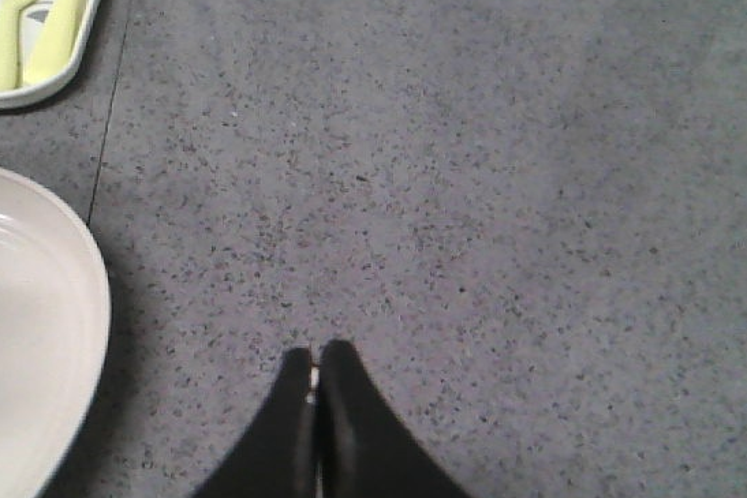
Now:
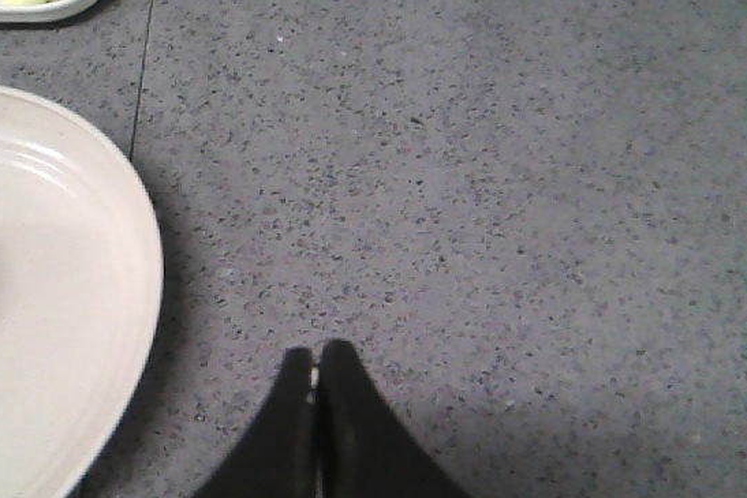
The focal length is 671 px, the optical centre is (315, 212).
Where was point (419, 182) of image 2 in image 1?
[365, 232]
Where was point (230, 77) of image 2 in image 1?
[186, 148]
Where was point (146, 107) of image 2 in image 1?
[105, 178]
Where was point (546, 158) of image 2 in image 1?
[485, 206]
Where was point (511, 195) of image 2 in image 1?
[452, 240]
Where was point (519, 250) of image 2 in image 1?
[461, 289]
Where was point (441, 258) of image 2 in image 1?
[387, 300]
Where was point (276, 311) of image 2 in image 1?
[226, 358]
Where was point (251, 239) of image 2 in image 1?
[203, 292]
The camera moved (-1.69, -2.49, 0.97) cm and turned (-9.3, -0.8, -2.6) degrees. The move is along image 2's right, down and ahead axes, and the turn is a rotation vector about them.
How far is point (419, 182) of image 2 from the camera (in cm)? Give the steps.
Match in image 1: (365, 232)
Lens distortion: small
With the camera's turn undone = (365, 232) rotated by (9.3, 0.8, 2.6) degrees = (376, 125)
Shift in y = 125 − 182 = -57 px
Pixels from centre = 125 − 212 = -87 px
Depth = (focal length × move down − pixels from centre × move ahead) / shift = (671 × (-2.49) − (-87) × 0.97) / (-57) = (-1670.79 − (-84.39)) / (-57) = -1586.4 / (-57) = 27.8 cm
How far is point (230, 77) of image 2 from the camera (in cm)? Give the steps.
Match in image 1: (186, 148)
Lens distortion: small
With the camera's turn undone = (186, 148) rotated by (9.3, 0.8, 2.6) degrees = (198, 30)
Shift in y = 30 − 77 = -47 px
Pixels from centre = 30 − 212 = -182 px
Depth = (focal length × move down − pixels from centre × move ahead) / shift = (671 × (-2.49) − (-182) × 0.97) / (-47) = (-1670.79 − (-176.54)) / (-47) = -1494.25 / (-47) = 31.8 cm
